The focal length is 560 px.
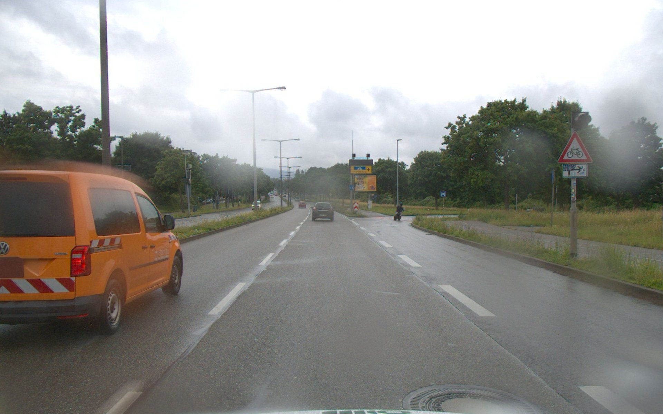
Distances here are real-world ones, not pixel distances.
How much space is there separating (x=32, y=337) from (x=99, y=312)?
126cm

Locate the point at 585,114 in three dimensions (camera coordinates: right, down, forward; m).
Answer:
(30.64, -10.47, 68.63)

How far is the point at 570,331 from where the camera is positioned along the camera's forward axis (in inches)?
262

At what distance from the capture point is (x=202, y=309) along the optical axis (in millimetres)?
7650

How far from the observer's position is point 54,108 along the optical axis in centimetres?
5723

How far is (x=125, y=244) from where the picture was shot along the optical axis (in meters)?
6.68

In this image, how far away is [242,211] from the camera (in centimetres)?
3573

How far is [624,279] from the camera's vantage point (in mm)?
10451

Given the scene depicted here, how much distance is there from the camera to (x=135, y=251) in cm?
708

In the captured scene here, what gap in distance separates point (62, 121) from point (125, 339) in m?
59.1

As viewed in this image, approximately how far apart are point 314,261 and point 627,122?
69.7m

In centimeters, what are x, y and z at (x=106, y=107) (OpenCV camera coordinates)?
(-606, -242, 1465)

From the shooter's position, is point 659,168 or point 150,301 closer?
point 150,301

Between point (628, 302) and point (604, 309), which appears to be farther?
point (628, 302)

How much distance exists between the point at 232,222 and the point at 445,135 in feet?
123

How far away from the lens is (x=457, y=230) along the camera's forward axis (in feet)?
81.2

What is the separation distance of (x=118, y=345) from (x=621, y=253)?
10.3 metres

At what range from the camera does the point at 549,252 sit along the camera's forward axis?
47.6 feet

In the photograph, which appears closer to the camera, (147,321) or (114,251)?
(114,251)

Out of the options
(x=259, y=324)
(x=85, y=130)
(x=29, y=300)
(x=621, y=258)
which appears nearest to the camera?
(x=29, y=300)

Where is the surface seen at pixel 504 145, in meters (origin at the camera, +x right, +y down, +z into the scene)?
(16.95, -5.59, 56.34)

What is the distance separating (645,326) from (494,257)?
829cm

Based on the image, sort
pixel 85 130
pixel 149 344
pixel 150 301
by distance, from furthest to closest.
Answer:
pixel 85 130
pixel 150 301
pixel 149 344
